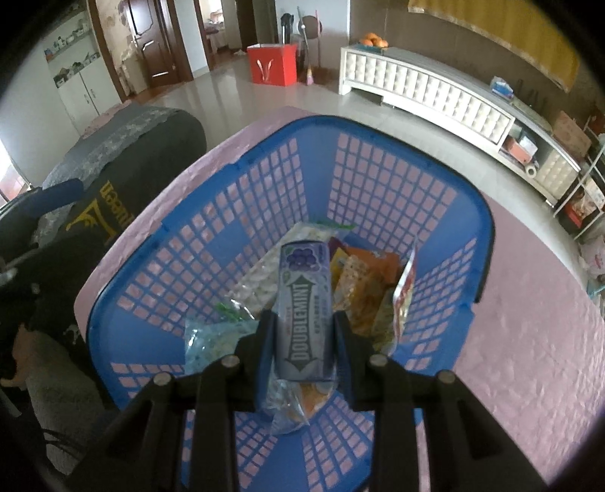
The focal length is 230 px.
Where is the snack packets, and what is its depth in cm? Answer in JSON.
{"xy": [363, 288], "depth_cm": 19.7}
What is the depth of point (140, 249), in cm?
12.2
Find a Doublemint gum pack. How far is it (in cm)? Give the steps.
Location: (305, 309)
Endpoints: (275, 313), (332, 310)
Size in pixels = sqrt((332 - 275)^2 + (313 - 310)^2) = 57 px
Physical size: about 2.9 cm
Distance = focal length * physical size / size in pixels = 230 * 2.9 / 57 = 11.7 cm
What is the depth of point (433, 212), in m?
0.17
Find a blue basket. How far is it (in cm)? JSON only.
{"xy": [377, 136], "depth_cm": 16.5}
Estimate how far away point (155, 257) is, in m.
0.13
